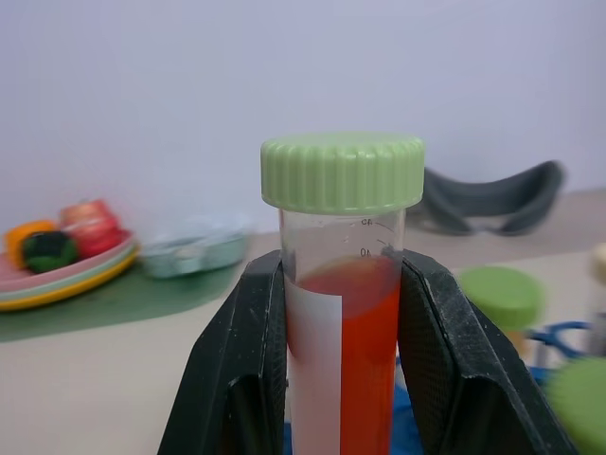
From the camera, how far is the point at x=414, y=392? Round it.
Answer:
I'd estimate 8 cm.
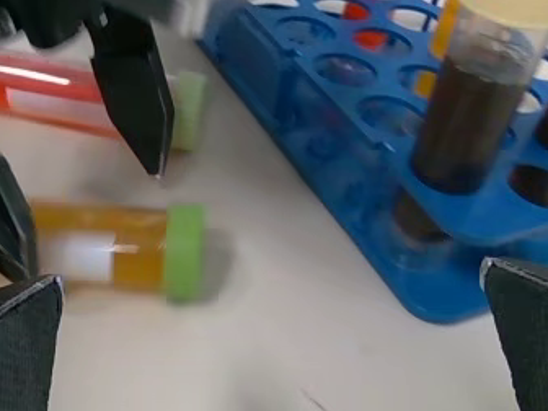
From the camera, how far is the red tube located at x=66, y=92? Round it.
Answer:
I'd estimate 27 cm.
